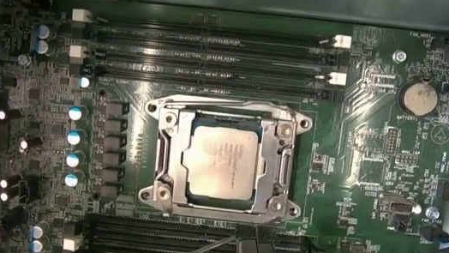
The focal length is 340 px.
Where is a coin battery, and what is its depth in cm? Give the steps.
Location: (417, 98)
Edge pixels: (398, 99), (438, 99)
Size in the image = 438 - 398 = 40 px
Real size ~ 2.3 cm
Distance = focal length * real size / size in the image = 340 * 2.3 / 40 = 19.5 cm
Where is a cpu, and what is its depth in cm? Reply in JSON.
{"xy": [223, 162], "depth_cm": 20.6}
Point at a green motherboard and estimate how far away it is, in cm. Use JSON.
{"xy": [373, 149], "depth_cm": 21.2}
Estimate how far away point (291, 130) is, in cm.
20.5
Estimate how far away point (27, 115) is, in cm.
21.3
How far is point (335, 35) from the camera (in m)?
0.193
